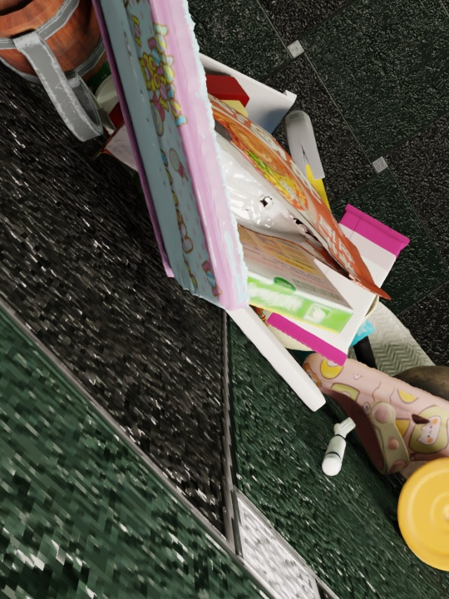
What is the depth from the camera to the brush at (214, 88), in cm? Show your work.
Opposite edges: (108, 112), (247, 94)
Real span across the line of sight ≈ 13.3 cm
Span in the image = √((247 - 108)² + (112 - 94)²) = 140 px
Focal length ≈ 760 px
Distance = focal length × real span / span in the image = 760 × 13.3 / 140 = 72.2 cm
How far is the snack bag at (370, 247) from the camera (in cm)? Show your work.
Opposite edges: (383, 223), (297, 350)
Real span across the line of sight ≈ 13.3 cm
Span in the image = √((383 - 297)² + (350 - 223)²) = 153 px
Distance = focal length × real span / span in the image = 760 × 13.3 / 153 = 66.1 cm
